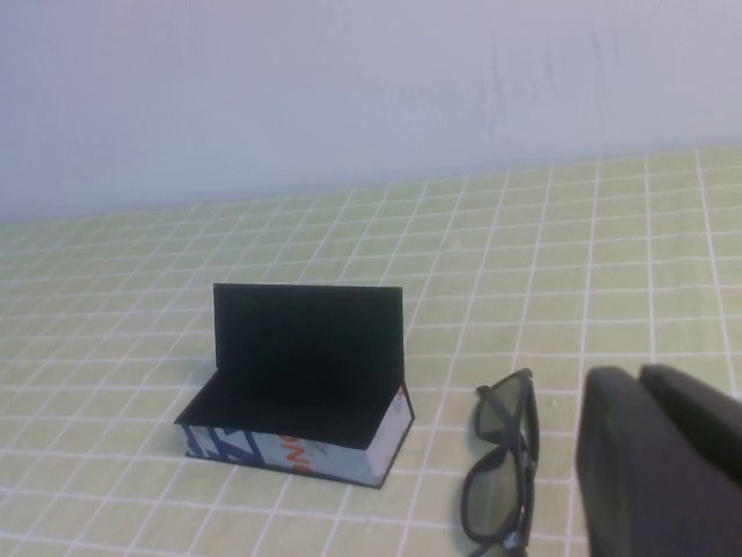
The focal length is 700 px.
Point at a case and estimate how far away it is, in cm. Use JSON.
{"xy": [307, 371], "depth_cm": 51.4}
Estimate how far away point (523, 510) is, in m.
0.413
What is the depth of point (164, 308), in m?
0.759
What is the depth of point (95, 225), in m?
1.006
